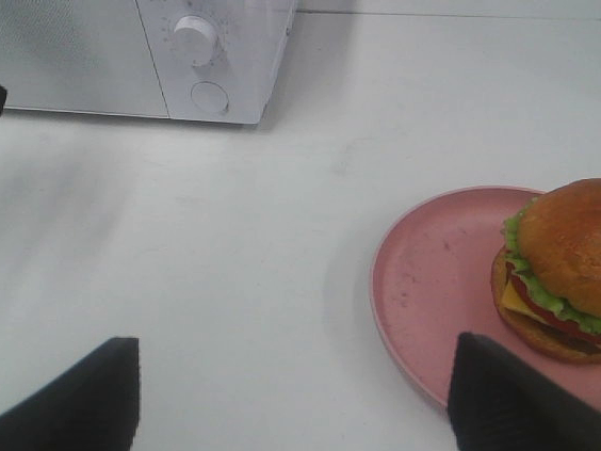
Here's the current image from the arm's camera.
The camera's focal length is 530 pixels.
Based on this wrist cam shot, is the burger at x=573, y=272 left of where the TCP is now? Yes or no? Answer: No
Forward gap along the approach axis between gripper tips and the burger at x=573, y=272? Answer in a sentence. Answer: The gripper's remaining advance to be level with the burger at x=573, y=272 is 17.0 cm.
